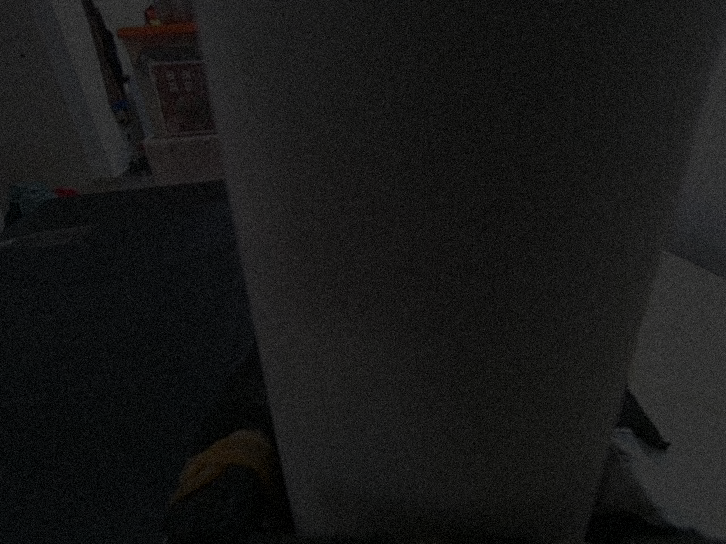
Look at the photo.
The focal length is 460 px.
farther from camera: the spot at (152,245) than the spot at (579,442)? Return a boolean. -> true
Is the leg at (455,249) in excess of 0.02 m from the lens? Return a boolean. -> true
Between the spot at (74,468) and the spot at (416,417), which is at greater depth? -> the spot at (74,468)
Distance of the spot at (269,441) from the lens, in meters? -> 0.069 m
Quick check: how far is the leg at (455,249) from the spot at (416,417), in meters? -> 0.023 m
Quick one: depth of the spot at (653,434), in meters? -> 0.071 m
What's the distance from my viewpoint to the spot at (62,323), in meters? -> 0.427 m
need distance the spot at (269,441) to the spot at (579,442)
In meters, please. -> 0.044 m
